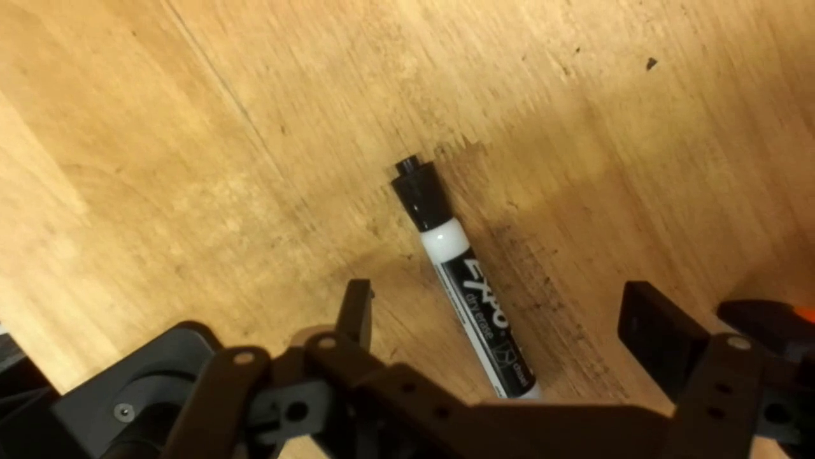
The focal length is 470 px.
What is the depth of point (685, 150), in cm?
18.2
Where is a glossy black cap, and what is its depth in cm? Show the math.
Location: (417, 183)
Edge pixels: (404, 159), (437, 225)
Size in the image = √((437 − 404)² + (225 − 159)²) = 74 px
Actual size ≈ 2.8 cm
Depth = focal length × actual size ÷ size in the image = 470 × 2.8 ÷ 74 = 17.8 cm
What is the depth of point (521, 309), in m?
0.199
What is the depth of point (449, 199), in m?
0.190
